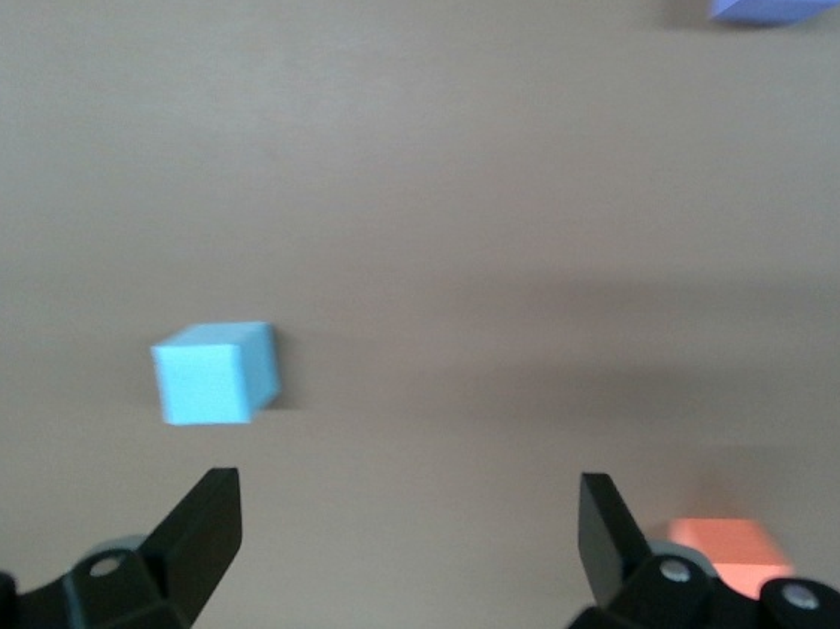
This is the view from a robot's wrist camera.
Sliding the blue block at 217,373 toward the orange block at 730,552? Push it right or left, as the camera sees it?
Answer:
right
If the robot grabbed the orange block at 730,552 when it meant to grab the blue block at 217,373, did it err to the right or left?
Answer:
right
